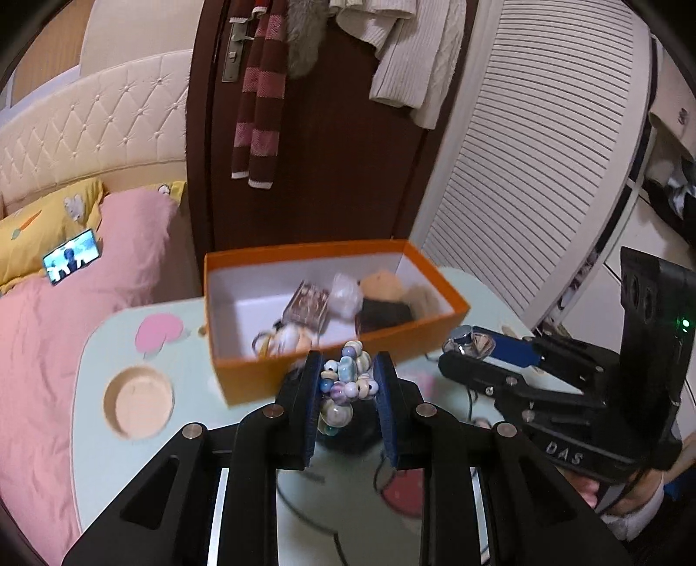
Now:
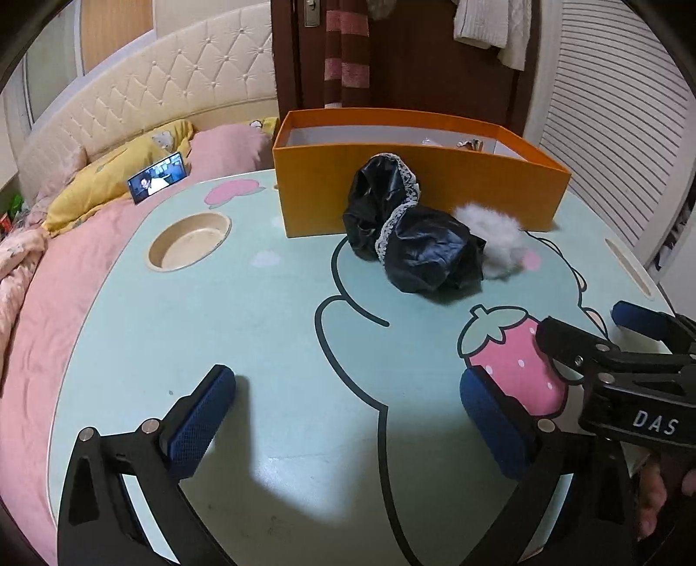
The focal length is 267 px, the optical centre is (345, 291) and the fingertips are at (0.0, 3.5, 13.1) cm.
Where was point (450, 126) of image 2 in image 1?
[360, 251]
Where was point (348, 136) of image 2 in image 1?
[262, 277]
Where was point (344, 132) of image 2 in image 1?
[258, 275]
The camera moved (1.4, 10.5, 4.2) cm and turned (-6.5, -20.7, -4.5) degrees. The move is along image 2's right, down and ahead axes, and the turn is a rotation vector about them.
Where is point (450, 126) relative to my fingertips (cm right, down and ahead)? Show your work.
Same point in image 1: (360, 251)
Lens distortion: too large to triangulate
Estimated depth: about 23.4 cm
Right of the camera: about 11.6 cm
Down from the camera: about -18.0 cm
Offset = (right, down, depth) - fingertips = (11.6, -18.0, 23.4) - (0.0, 3.5, 13.1) = (11.6, -21.5, 10.3) cm
Would the fingertips close on that exact spot? no
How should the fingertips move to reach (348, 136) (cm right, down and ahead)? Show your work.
Same point in image 1: (262, 277)
Lens distortion: too large to triangulate
Estimated depth: about 23.9 cm
Right of the camera: about 0.4 cm
Down from the camera: about -15.9 cm
Offset = (right, down, depth) - fingertips = (0.4, -15.9, 23.9) - (0.0, 3.5, 13.1) = (0.4, -19.4, 10.8) cm
Would the fingertips close on that exact spot? no
